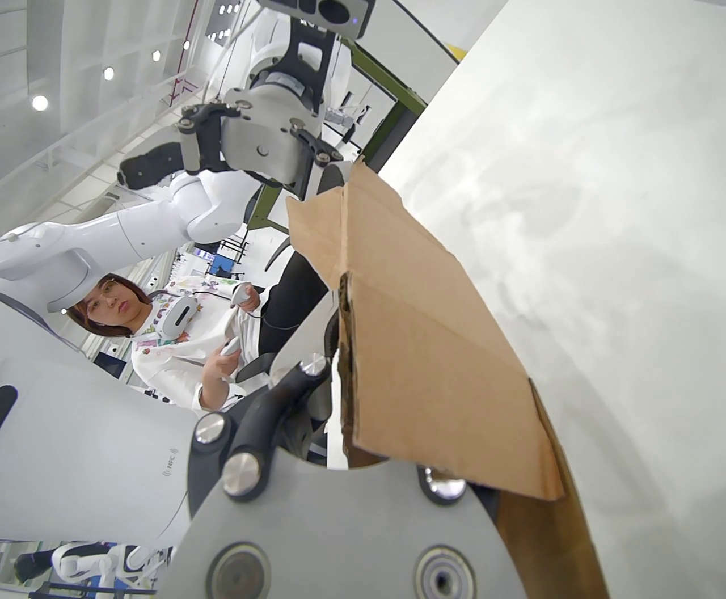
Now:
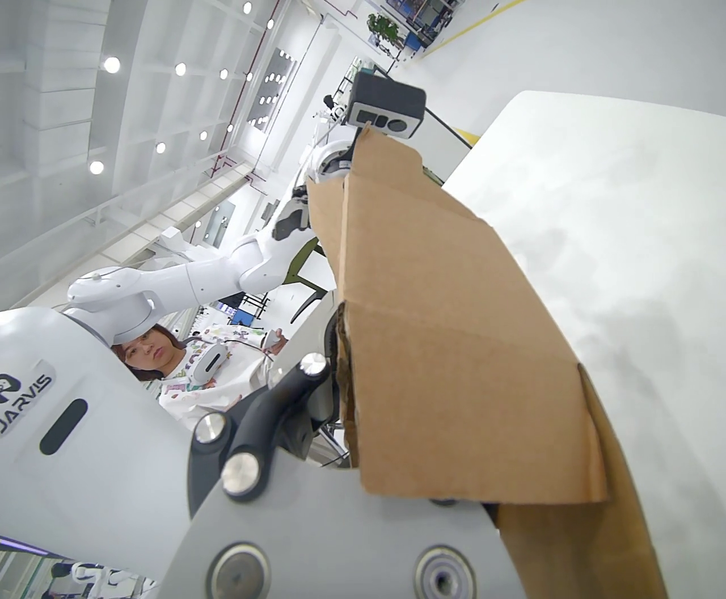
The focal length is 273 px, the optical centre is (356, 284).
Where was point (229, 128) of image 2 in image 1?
[185, 45]
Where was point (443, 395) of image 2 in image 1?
moved
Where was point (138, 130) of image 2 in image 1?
[81, 54]
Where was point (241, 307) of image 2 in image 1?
[220, 252]
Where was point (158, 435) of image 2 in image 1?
[110, 410]
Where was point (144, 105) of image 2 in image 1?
[85, 23]
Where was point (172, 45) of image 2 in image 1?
out of view
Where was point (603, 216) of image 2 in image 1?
[623, 155]
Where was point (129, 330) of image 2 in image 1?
[65, 295]
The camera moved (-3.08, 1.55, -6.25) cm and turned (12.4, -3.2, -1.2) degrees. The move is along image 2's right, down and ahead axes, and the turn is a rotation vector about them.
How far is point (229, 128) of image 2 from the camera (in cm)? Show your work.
Same point in image 1: (185, 45)
Lens distortion: too large to triangulate
Depth ≈ 637.1 cm
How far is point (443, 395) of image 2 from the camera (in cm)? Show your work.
Same point in image 1: it moved, so can't triangulate
Depth ≈ 6.4 cm
